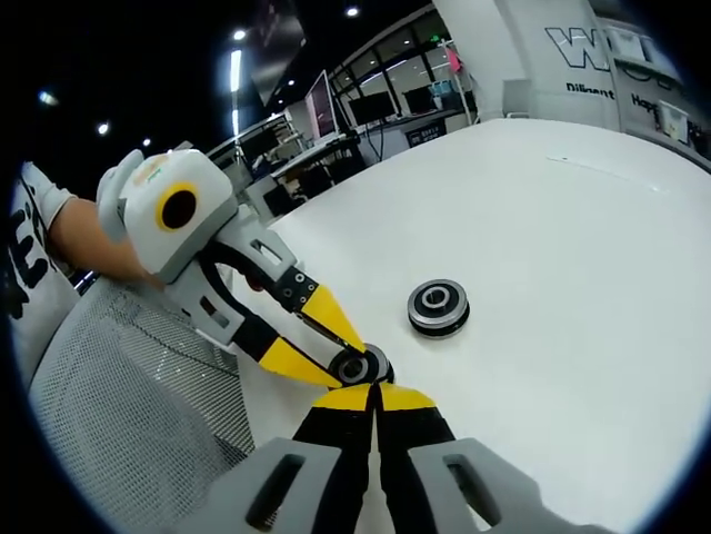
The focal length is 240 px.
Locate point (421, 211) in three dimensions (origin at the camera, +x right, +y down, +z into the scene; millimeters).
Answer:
(76, -83, 303)

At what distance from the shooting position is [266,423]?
141 mm

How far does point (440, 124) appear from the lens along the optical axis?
5.839 ft

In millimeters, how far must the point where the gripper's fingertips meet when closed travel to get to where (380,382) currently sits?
5

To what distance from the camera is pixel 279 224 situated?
1.758 feet

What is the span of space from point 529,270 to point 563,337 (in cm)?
6.8

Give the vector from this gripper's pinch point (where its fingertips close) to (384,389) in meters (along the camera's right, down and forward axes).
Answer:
(0.005, -0.010, -0.029)

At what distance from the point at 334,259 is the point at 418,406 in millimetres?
229

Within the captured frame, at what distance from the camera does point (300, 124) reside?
3.942 m

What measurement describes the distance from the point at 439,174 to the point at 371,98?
234.9 centimetres

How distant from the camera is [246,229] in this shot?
0.131 metres

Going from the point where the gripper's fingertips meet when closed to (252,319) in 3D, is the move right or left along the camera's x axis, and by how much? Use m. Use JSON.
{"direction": "left", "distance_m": 0.070}

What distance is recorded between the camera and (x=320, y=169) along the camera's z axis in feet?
9.826

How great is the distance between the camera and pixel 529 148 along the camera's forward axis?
0.372m

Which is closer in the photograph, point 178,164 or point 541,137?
point 178,164

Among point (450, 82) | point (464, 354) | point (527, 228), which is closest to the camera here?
point (464, 354)

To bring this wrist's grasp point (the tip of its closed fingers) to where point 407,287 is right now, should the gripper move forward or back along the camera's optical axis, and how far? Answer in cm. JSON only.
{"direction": "forward", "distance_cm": 7.7}

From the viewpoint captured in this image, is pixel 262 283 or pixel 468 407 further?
pixel 262 283

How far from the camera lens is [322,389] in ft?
0.497

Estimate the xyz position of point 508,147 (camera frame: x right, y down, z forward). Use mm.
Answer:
(330, -291, 412)

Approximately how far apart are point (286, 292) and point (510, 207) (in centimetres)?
25.7

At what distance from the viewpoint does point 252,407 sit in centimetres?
15.6

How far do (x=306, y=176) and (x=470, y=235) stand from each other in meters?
3.263

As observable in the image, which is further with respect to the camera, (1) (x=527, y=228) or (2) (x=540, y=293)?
(1) (x=527, y=228)

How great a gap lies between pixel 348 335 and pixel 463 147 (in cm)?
57.2

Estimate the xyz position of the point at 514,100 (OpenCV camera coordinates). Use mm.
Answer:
(1350, -1560, 1359)

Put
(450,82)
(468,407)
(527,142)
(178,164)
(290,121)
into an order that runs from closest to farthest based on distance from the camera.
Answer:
(178,164)
(468,407)
(527,142)
(450,82)
(290,121)
